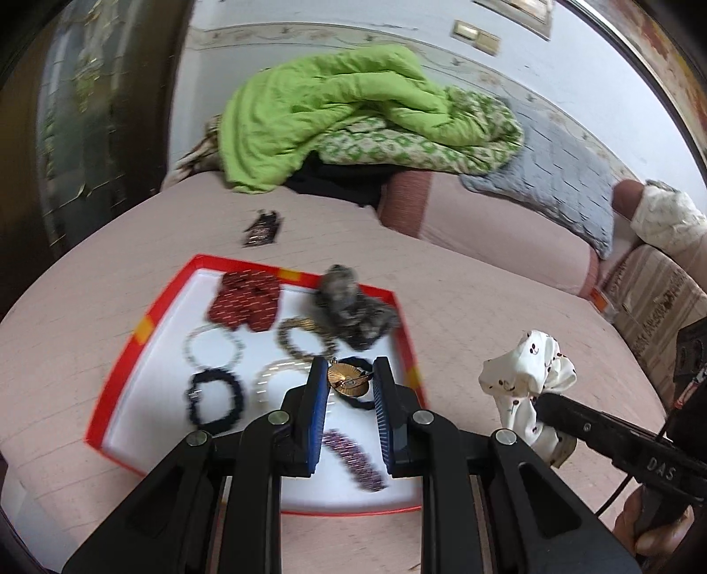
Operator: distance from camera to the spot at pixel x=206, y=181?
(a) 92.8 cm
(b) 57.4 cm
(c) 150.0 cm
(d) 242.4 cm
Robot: (b)
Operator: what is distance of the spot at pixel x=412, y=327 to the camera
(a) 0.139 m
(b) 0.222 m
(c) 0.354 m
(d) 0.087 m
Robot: (c)
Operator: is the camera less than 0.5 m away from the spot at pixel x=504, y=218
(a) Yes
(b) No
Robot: (b)
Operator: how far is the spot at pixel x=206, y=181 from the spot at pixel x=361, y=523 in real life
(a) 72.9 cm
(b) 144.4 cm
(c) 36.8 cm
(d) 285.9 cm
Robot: (a)
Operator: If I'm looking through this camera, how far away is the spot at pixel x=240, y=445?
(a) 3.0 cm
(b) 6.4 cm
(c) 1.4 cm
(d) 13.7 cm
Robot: (b)
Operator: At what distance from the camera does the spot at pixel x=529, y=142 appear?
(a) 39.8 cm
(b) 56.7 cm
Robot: (b)
